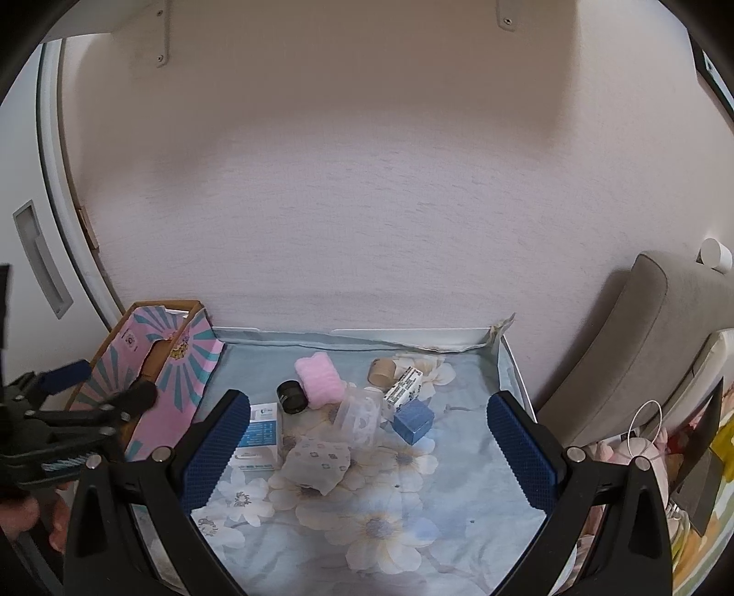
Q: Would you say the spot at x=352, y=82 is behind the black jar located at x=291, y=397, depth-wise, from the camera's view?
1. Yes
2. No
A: 2
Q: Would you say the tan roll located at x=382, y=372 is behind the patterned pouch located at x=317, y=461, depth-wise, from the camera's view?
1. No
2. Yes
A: 2
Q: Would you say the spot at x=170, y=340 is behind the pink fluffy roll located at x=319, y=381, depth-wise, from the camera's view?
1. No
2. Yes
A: 2
